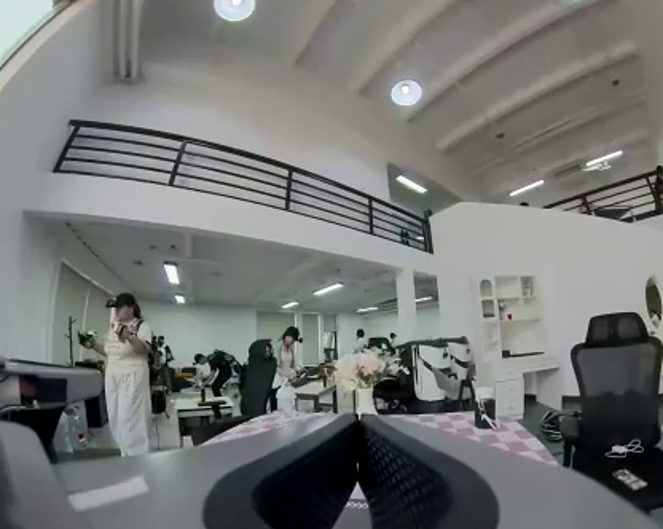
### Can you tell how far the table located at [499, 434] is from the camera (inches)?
23.3 inches

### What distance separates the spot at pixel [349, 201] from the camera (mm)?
4001 millimetres

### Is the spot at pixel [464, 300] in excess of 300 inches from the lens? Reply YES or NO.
NO

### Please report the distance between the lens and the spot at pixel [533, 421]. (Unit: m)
1.892 metres

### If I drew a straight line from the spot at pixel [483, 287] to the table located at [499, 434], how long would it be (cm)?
286.1 centimetres

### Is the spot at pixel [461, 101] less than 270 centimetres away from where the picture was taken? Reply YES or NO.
NO

